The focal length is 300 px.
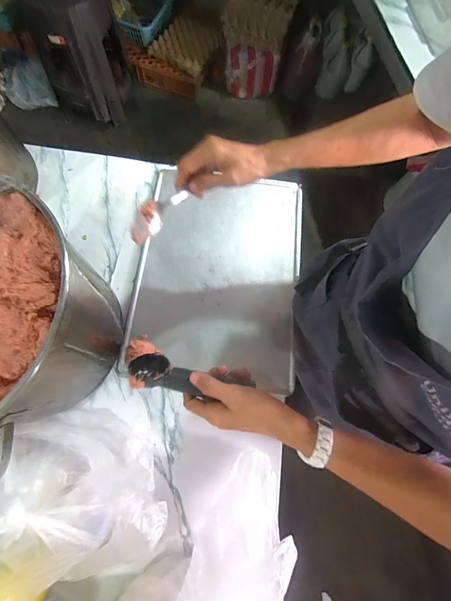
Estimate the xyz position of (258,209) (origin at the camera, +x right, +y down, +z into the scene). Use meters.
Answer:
(0.075, -0.210, 0.661)

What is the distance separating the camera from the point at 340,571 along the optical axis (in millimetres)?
1238

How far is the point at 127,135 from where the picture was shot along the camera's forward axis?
1.578m

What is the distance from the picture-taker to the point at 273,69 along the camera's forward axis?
4.821 feet

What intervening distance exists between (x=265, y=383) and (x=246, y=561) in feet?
0.821

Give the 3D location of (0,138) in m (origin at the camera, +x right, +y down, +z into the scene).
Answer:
(-0.406, -0.295, 0.497)

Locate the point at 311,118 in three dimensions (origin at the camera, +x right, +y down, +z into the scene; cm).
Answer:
(54.0, -115.5, 177.8)

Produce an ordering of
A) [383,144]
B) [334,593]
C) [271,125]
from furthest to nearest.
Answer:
[271,125] → [334,593] → [383,144]

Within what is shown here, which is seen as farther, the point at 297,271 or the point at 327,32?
the point at 327,32

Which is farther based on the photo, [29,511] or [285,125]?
[285,125]

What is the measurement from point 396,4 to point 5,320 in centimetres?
134.8

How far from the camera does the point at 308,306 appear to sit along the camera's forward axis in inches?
19.85

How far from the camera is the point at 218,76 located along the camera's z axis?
4.739 ft

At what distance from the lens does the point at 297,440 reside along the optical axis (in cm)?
33.2

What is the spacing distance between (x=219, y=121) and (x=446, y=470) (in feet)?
6.126

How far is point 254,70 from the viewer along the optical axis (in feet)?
4.750

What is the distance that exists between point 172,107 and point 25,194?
1.531 metres

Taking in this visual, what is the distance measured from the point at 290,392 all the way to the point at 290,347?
79mm

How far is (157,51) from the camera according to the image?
4.776ft

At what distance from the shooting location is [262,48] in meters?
1.354

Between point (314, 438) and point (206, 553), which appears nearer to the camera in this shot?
point (314, 438)

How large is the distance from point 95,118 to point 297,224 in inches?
53.50

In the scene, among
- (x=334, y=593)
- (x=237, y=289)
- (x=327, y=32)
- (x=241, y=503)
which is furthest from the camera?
(x=327, y=32)
